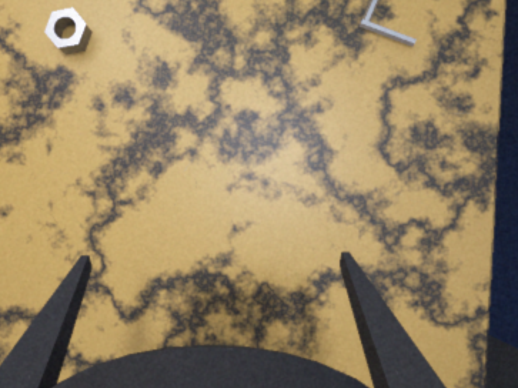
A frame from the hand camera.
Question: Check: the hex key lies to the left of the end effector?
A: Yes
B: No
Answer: B: No

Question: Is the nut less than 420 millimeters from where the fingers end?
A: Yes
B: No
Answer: A: Yes

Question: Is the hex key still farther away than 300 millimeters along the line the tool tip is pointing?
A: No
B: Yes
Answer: A: No

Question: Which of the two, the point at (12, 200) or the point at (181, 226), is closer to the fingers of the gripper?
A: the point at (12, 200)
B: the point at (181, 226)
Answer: B: the point at (181, 226)

